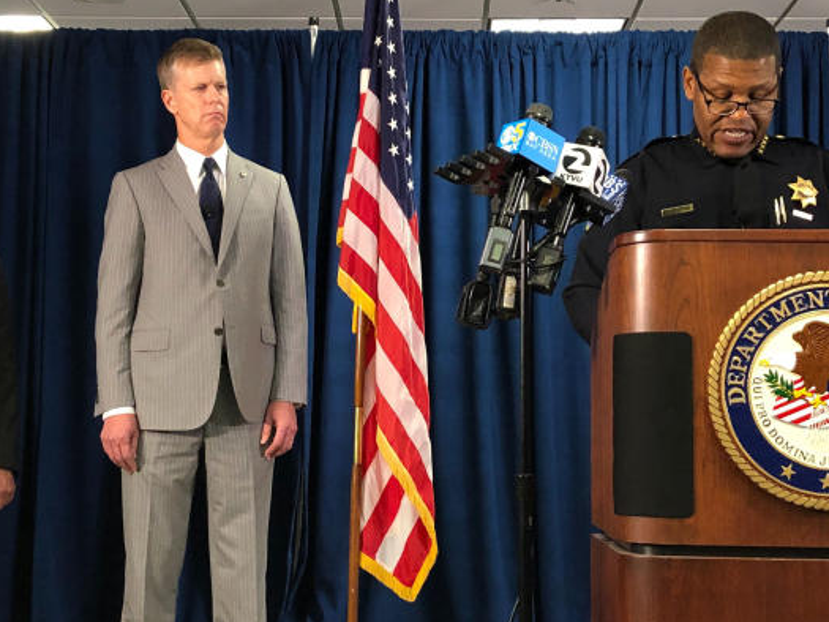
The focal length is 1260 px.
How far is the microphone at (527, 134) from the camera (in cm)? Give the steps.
Edge pixels: (502, 127), (561, 156)
True span parallel to the image plane ≈ 10.7 cm
Span in pixels = √((561 − 502)² + (156 − 127)²) = 66 px
Depth = focal length × true span ÷ span in pixels = 1260 × 10.7 ÷ 66 = 204.3 cm
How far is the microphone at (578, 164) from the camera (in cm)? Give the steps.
Edge pixels: (596, 127), (576, 188)
True span parallel to the image plane ≈ 10.4 cm
Span in pixels = √((596 − 576)² + (188 − 127)²) = 64 px
Depth = focal length × true span ÷ span in pixels = 1260 × 10.4 ÷ 64 = 204.8 cm
